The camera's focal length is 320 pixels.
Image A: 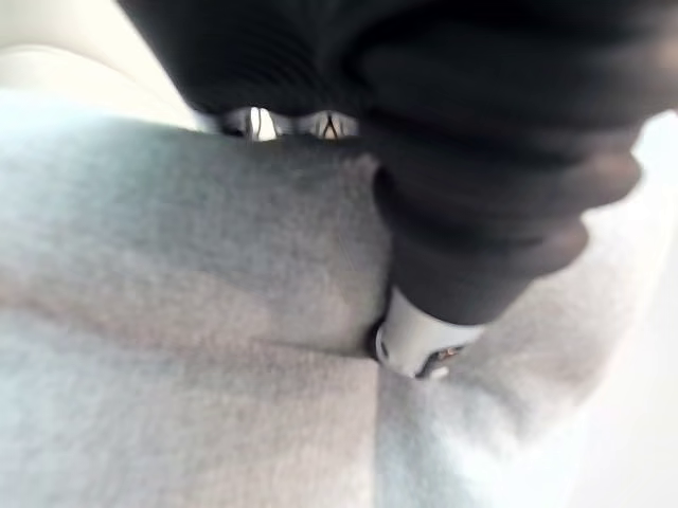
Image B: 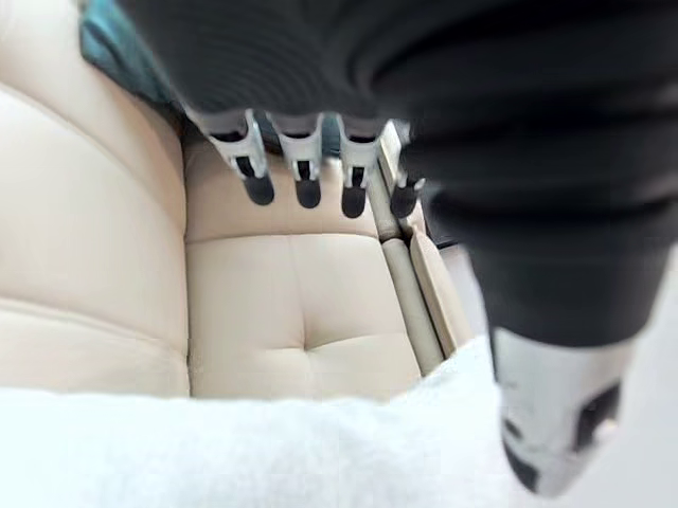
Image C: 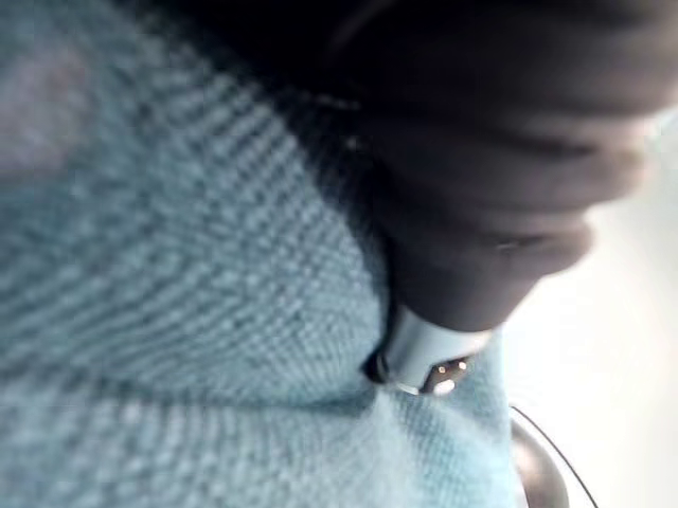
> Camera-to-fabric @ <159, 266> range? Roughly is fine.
4 cm
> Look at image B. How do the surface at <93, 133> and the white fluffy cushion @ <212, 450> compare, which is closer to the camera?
the white fluffy cushion @ <212, 450>
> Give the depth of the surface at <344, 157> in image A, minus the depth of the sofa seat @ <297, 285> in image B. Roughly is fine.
-47 cm
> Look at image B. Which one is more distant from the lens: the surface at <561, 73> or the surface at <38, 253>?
the surface at <38, 253>
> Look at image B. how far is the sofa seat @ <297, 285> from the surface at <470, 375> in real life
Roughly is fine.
49 cm
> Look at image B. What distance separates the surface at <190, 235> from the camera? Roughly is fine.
54 cm
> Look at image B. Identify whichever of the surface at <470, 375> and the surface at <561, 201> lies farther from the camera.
the surface at <470, 375>
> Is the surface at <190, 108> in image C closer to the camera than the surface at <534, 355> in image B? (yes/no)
yes
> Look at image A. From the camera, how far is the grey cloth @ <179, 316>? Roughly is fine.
10 cm
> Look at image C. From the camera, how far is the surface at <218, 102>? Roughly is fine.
5 cm
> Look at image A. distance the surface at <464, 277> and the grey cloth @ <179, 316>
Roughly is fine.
8 cm
